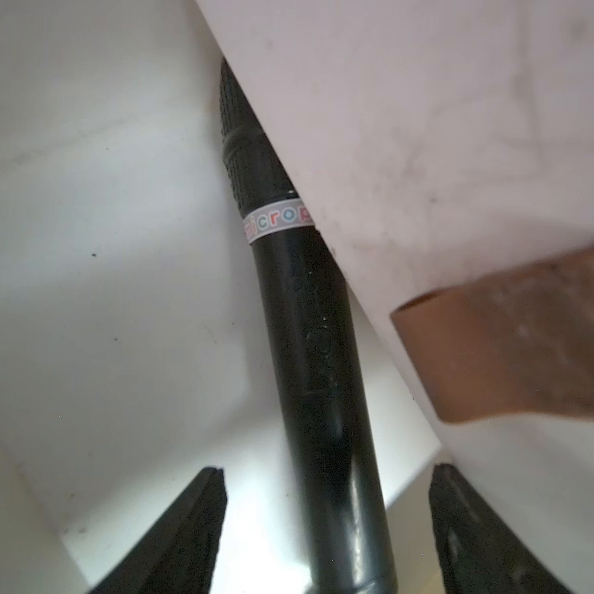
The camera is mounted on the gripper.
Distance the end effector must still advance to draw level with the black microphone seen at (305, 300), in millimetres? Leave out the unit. 37
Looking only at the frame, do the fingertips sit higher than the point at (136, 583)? yes
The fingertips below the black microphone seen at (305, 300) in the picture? yes
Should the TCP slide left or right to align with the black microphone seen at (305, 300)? left
